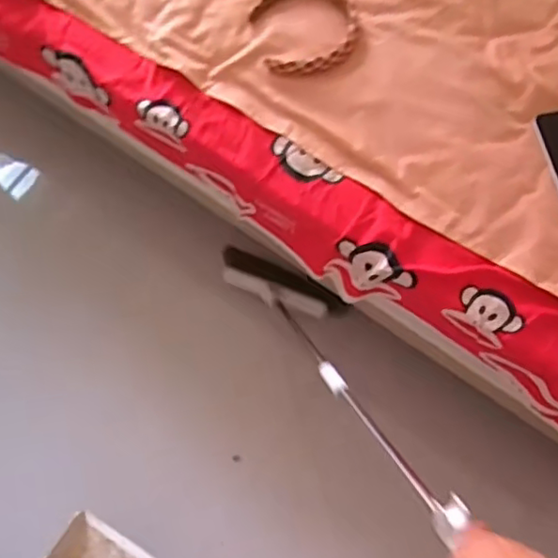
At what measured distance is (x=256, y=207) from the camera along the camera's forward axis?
976 millimetres

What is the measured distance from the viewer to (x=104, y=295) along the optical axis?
226.5 cm

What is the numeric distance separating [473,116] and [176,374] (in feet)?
4.622

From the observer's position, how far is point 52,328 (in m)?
1.996

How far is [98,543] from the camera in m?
1.090

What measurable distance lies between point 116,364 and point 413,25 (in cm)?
145.2

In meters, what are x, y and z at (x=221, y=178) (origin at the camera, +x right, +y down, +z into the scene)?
(-0.093, -0.161, 1.008)

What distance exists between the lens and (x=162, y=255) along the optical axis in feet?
7.099

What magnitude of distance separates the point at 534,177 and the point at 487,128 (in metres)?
0.097

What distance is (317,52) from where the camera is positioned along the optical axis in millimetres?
918

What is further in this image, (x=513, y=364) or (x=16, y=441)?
(x=16, y=441)

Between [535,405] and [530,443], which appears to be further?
[530,443]

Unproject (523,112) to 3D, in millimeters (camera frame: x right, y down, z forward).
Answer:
(354, -241, 906)

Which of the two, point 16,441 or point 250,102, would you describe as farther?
point 16,441

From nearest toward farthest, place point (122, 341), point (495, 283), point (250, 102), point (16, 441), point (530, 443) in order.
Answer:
point (495, 283)
point (250, 102)
point (530, 443)
point (16, 441)
point (122, 341)

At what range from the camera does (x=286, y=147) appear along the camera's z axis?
91.6 cm

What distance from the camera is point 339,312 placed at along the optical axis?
4.568ft

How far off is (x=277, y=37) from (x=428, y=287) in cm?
43.5

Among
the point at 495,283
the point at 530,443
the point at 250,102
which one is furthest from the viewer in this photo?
the point at 530,443

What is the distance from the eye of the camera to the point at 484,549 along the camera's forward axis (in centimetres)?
50.5

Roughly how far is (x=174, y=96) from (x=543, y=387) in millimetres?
686

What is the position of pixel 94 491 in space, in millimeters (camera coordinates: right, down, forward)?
(-543, 626, 1822)

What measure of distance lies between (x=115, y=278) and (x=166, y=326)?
0.928 feet
